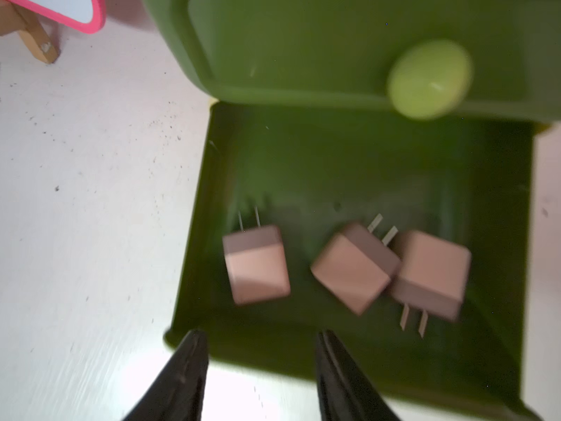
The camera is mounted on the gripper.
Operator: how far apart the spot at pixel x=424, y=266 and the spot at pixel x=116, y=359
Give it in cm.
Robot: About 23.8 cm apart.
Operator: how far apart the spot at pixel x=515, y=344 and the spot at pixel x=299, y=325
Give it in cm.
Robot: About 12.6 cm apart.
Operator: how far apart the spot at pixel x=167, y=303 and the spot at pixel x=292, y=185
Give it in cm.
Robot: About 13.5 cm apart.
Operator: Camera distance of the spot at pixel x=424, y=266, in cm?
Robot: About 16.0 cm.
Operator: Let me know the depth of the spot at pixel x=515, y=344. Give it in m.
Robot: Looks like 0.141 m.
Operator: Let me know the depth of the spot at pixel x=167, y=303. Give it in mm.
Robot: Around 186 mm.
